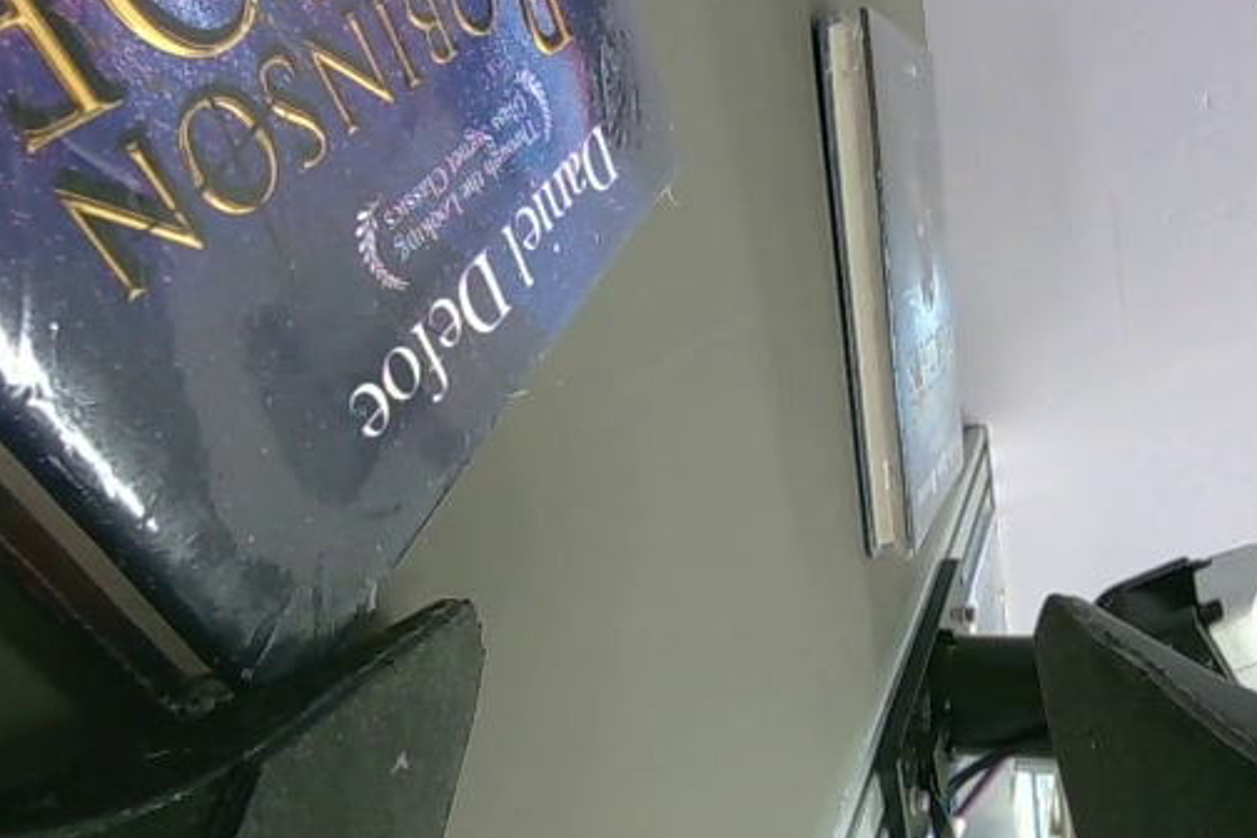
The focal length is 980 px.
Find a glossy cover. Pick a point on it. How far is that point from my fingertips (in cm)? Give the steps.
Where the fingertips would meet: at (752, 616), depth ≈ 14.9 cm
Glossy cover: at (901, 66), depth ≈ 42.5 cm
Ahead = object depth − fingertip depth = 42.5 − 14.9 = 27.6 cm
Right of the fingertips ≈ 6.7 cm
Down from the fingertips ≈ -20.5 cm
Total distance = √(ahead² + right² + down²) = √(27.6² + 6.7² + (-20.5)²) = 35.0 cm
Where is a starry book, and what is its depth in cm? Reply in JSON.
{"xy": [298, 163], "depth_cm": 11.1}
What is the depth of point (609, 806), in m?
0.214
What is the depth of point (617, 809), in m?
0.217
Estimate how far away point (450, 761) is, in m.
0.136
